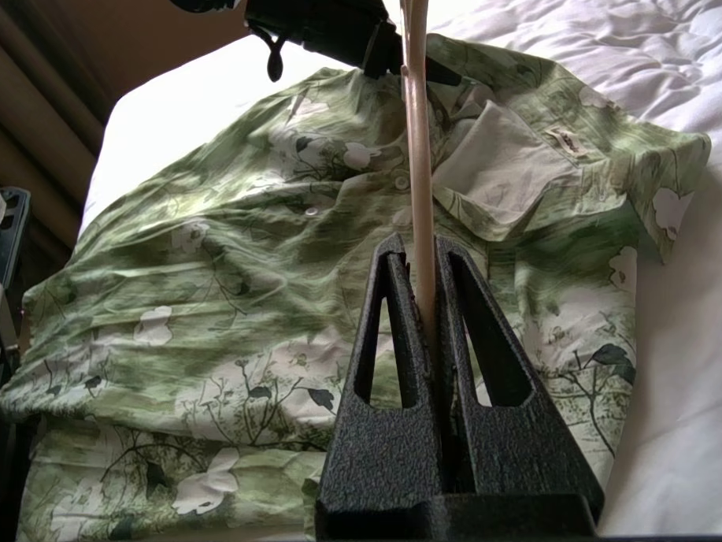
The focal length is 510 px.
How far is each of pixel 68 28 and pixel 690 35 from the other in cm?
141.8

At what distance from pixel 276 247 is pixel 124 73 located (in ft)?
4.175

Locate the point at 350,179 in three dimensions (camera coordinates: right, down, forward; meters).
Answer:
(-0.009, -0.080, 0.450)

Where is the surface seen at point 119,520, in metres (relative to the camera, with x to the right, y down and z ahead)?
(-0.152, 0.157, 0.326)

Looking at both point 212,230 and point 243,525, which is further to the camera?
point 212,230

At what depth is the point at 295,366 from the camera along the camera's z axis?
14.34 inches

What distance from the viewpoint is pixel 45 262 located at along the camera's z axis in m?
1.518

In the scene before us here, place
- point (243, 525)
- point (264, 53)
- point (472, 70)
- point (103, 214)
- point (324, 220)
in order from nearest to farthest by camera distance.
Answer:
point (243, 525), point (324, 220), point (472, 70), point (103, 214), point (264, 53)

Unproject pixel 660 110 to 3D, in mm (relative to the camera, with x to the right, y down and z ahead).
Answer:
(264, -141, 438)

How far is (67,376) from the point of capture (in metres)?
0.447

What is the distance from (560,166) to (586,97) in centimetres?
8.3

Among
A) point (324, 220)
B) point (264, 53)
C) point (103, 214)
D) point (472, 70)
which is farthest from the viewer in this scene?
point (264, 53)

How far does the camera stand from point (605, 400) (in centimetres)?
27.4

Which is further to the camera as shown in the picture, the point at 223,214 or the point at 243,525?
the point at 223,214

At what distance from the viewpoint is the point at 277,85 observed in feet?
2.234

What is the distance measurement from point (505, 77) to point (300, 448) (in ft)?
1.293

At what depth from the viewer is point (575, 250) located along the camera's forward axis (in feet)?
1.109

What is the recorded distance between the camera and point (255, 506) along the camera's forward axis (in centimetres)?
30.3

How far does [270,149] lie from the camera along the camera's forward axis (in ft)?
1.811

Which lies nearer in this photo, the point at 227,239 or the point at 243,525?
the point at 243,525

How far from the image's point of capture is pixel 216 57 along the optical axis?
0.764 meters

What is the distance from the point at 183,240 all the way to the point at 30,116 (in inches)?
44.97

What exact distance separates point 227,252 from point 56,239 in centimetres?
129.7
